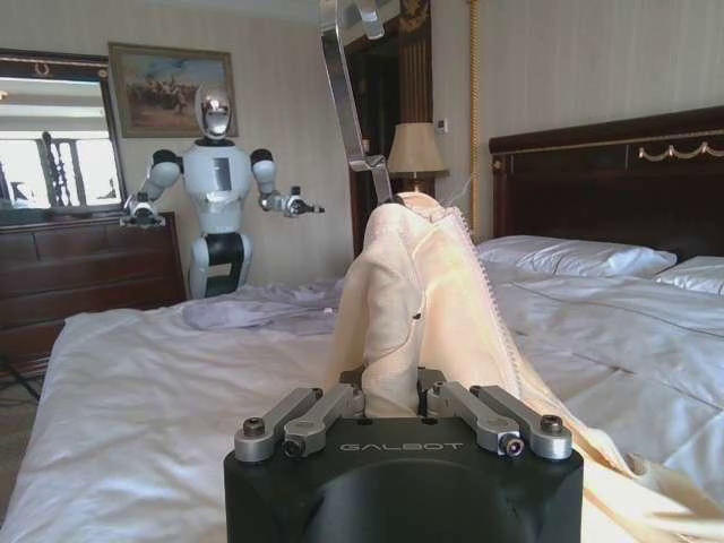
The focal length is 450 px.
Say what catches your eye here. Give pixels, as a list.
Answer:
- clothes (425,283)
- silver hook (343,85)

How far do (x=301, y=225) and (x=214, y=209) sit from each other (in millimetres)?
1946

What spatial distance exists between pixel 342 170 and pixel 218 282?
6.575 ft

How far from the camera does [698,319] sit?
978mm

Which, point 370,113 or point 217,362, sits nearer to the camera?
point 217,362

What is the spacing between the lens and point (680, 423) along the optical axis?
703 mm

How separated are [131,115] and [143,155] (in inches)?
10.57

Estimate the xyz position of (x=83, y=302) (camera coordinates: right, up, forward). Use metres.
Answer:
(-1.717, -0.155, 2.697)

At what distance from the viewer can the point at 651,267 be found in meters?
1.721

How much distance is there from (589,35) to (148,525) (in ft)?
7.714

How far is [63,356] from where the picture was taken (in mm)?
1133

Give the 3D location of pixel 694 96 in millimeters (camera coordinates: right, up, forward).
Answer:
(1243, 681, 1670)

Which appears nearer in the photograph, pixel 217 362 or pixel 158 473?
pixel 158 473

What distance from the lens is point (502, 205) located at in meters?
2.448

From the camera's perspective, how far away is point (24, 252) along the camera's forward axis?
2501 millimetres

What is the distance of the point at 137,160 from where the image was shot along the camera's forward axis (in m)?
3.131

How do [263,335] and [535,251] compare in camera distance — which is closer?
[263,335]

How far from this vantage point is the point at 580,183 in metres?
2.056
